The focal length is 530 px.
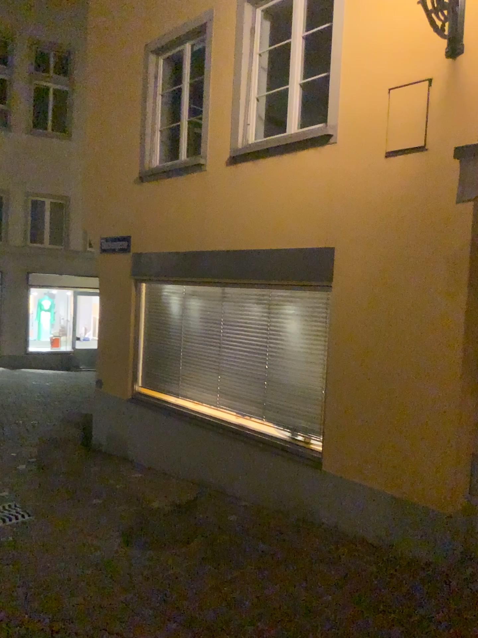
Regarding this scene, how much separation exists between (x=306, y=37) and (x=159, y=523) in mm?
4327

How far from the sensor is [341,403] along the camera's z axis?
14.0 feet

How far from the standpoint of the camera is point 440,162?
3670 millimetres

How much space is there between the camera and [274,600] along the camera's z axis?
127 inches

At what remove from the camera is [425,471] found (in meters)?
3.75

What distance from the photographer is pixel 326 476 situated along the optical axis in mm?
4371

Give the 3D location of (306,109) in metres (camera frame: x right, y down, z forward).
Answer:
(0.60, -1.78, 4.66)

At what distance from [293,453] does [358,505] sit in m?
0.78

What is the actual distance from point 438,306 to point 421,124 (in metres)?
1.30

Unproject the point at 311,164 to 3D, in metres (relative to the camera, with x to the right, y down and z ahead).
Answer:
(0.63, -1.26, 4.55)

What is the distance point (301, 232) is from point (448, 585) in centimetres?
285

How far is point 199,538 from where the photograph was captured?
414 cm

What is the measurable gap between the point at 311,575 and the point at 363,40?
3961mm

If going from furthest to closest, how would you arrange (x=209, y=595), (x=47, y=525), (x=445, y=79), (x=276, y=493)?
(x=276, y=493) > (x=47, y=525) > (x=445, y=79) > (x=209, y=595)

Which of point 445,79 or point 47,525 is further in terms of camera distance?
point 47,525

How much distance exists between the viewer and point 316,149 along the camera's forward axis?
4.52m

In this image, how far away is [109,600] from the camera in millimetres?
3270

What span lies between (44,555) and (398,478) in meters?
2.63

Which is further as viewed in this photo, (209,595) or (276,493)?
(276,493)

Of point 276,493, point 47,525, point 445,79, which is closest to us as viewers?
point 445,79

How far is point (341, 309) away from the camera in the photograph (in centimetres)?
430

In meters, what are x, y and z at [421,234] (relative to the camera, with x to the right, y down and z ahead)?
(1.30, -0.55, 3.77)
